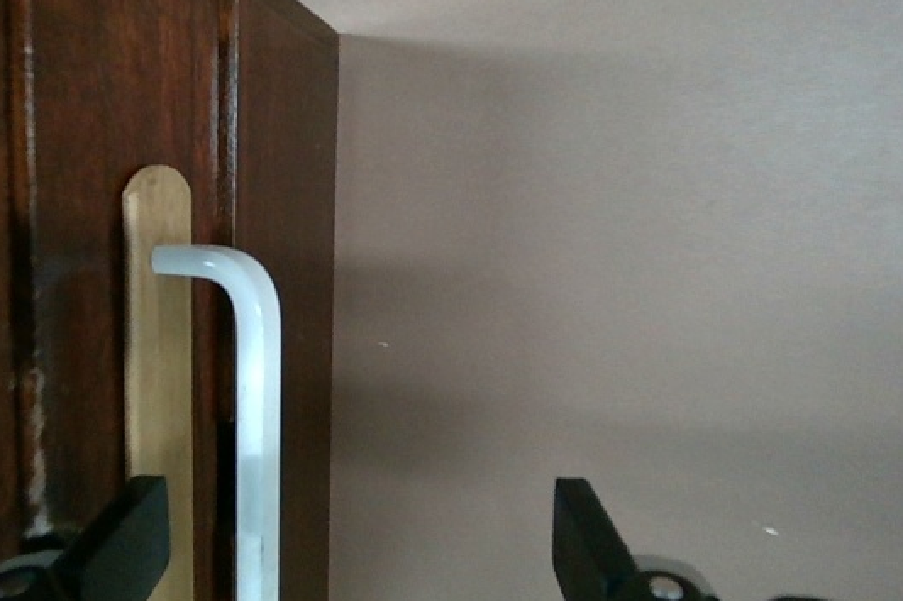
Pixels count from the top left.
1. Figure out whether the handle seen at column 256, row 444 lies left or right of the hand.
Left.
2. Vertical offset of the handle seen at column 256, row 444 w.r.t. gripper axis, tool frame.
Up 1.6 cm.
